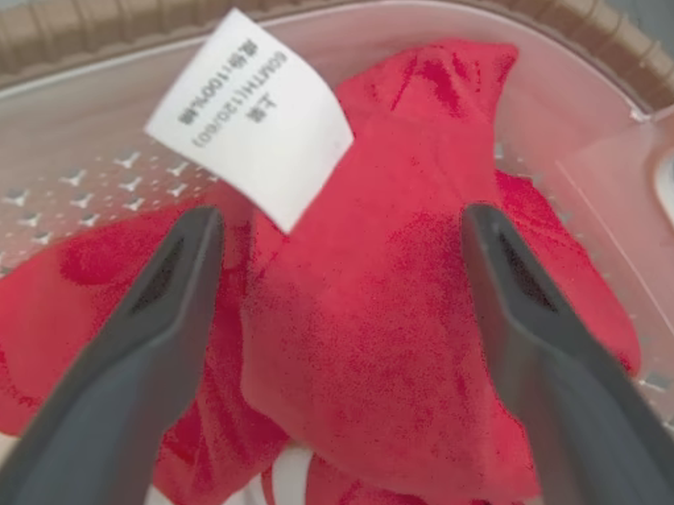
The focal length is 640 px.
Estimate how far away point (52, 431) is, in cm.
6.6
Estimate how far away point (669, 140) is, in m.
0.138
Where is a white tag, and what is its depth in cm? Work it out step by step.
Position in the image: (252, 111)
Edge pixels: (186, 67), (330, 173)
Size in the image = √((330 − 186)² + (173 − 67)²) = 179 px
True size ≈ 2.9 cm
Distance = focal length × true size ÷ size in the image = 640 × 2.9 ÷ 179 = 10.4 cm
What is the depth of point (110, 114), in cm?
12.5
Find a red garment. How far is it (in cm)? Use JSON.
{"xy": [366, 342], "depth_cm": 10.6}
